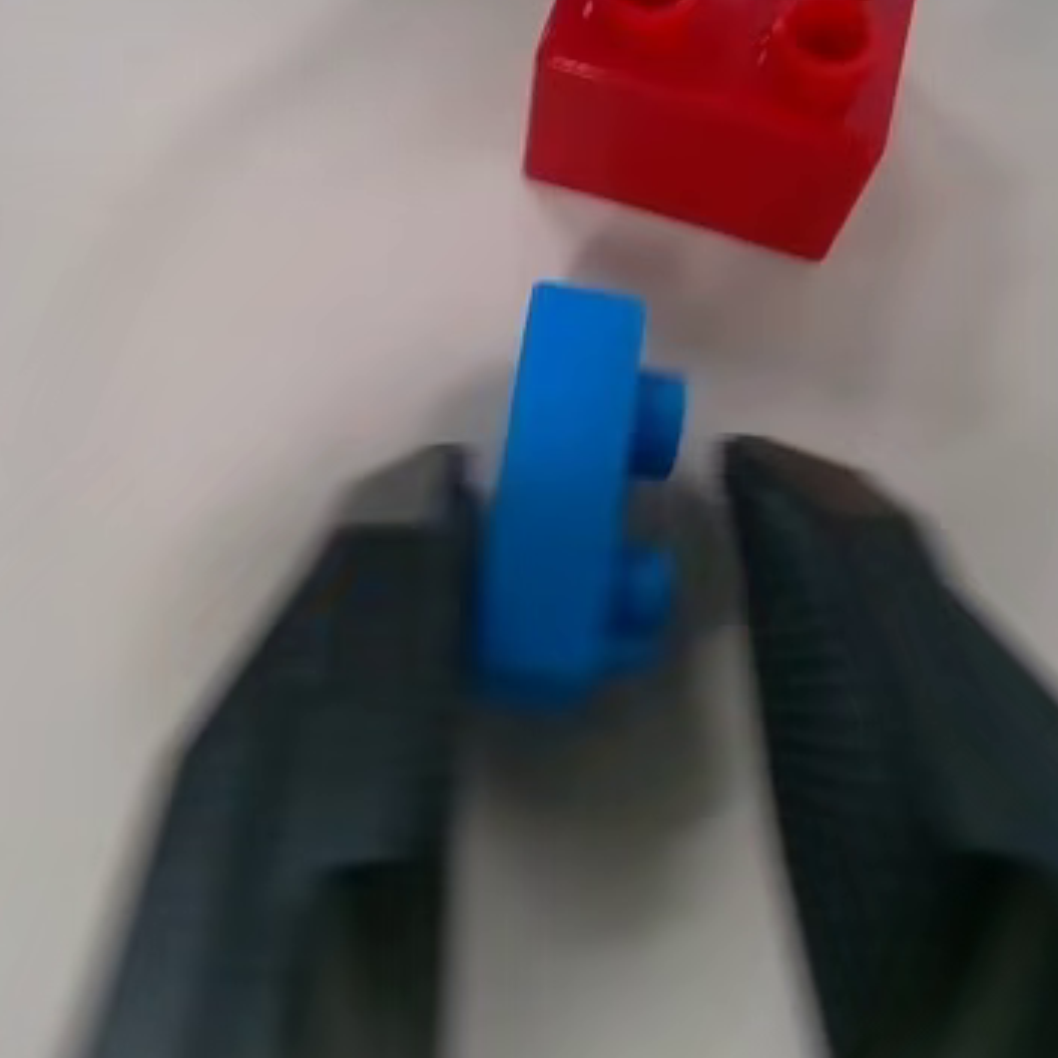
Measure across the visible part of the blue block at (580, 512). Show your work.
Physical size ≈ 3.4 cm
Edge pixels: (564, 704), (599, 291)
Size in the image = sqrt((599 - 564)^2 + (704 - 291)^2) = 414 px
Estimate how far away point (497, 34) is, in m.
0.13
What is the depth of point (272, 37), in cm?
12.5
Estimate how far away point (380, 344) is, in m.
0.11
